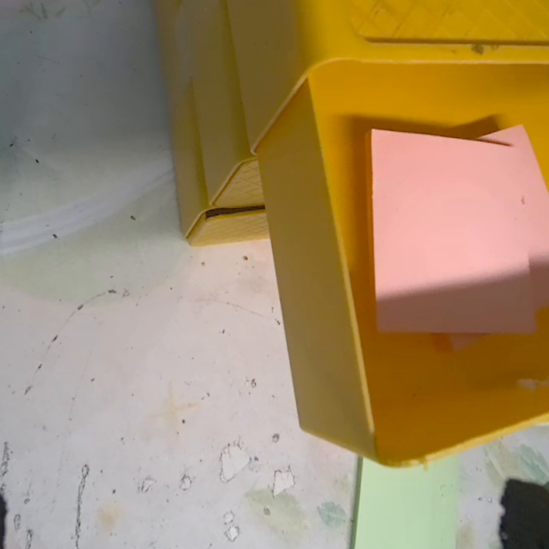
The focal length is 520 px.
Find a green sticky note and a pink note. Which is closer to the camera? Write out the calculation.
Green sticky note: pixel (405, 497), depth ≈ 35.2 cm
Pink note: pixel (451, 269), depth ≈ 21.0 cm
Depths: 21.0 < 35.2
Answer: pink note
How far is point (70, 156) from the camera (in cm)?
34.9
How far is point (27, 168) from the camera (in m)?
0.339
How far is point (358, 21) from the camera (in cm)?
16.0
